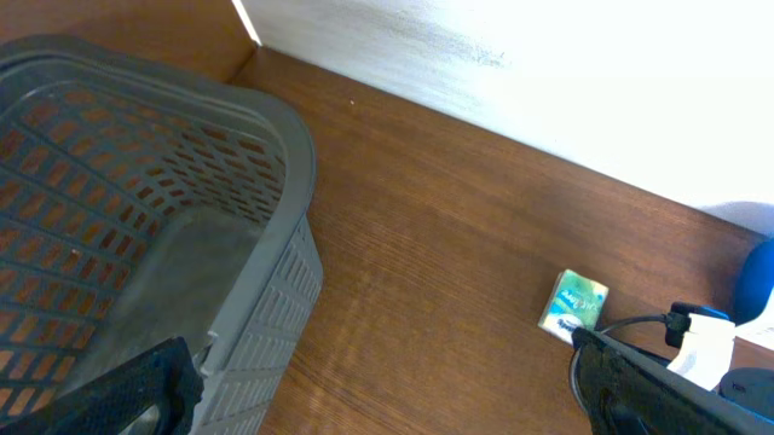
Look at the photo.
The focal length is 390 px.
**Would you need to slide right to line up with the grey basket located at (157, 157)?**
No

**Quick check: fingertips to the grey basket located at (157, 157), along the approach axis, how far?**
13.6 in or so.

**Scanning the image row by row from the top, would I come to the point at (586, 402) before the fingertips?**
No.

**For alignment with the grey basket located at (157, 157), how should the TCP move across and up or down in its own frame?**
It's 10.1 in left and 2.2 in down in the gripper's frame.

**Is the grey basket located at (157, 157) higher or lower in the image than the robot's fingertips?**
In the image, the grey basket located at (157, 157) appears higher than the robot's fingertips.

